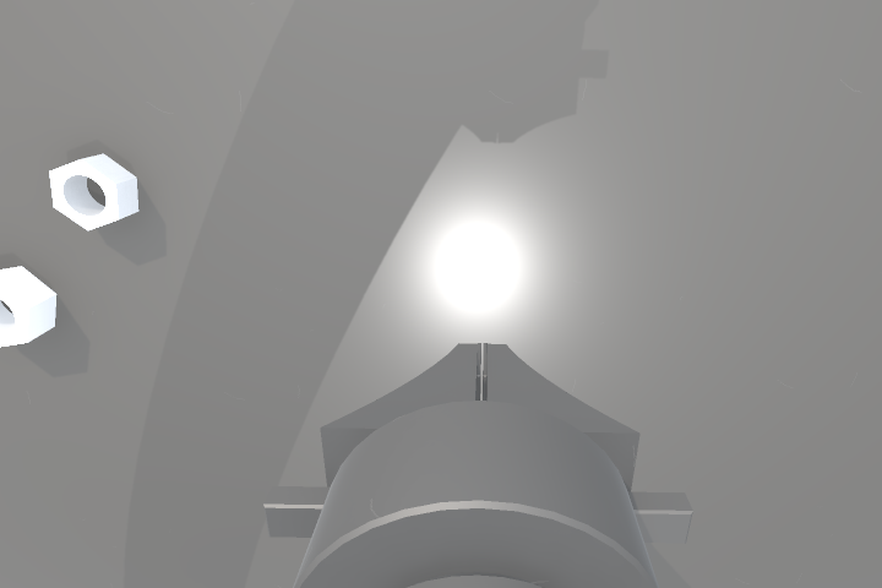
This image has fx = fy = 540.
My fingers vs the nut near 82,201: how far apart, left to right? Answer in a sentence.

It comes to 208 mm to the left.

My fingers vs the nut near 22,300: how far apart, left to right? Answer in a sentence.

It comes to 249 mm to the left.

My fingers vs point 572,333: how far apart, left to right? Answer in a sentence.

It comes to 51 mm to the right.

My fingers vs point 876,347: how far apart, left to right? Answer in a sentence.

It comes to 232 mm to the right.

